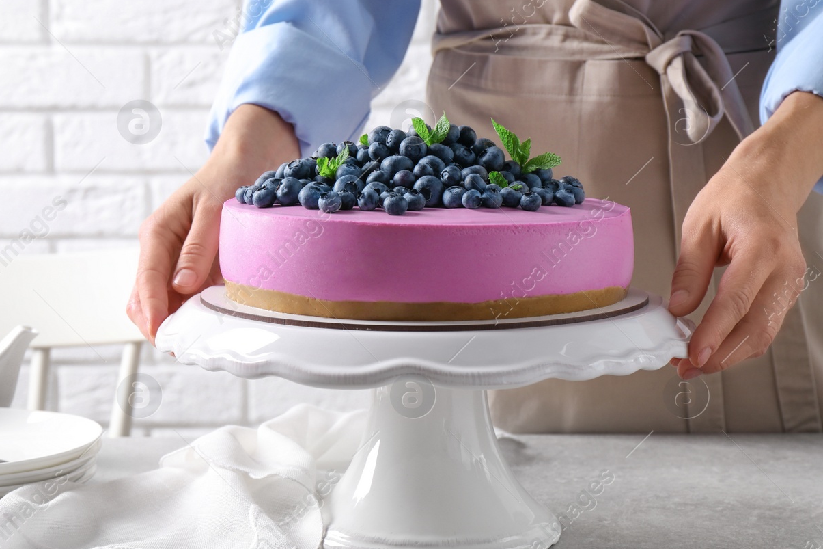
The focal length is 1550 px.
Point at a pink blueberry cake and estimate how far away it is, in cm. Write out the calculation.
Location: (427, 261)
Edges: (220, 261), (630, 261)
Apparent size = 630 - 220 = 410 px
True size ≈ 22.6 cm
Depth = focal length × true size / apparent size = 1550 × 22.6 / 410 = 85.4 cm
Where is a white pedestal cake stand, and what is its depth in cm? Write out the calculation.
Location: (427, 413)
Edges: (156, 343), (680, 356)
Apparent size = √((680 - 156)² + (356 - 343)²) = 524 px
True size ≈ 30.0 cm
Depth = focal length × true size / apparent size = 1550 × 30.0 / 524 = 88.7 cm
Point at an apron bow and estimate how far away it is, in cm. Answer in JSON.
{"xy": [671, 63], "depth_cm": 112.5}
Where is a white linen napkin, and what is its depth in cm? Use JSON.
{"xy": [171, 516], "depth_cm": 94.2}
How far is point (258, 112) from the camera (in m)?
1.117
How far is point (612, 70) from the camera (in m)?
1.167
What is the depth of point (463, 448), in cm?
91.3
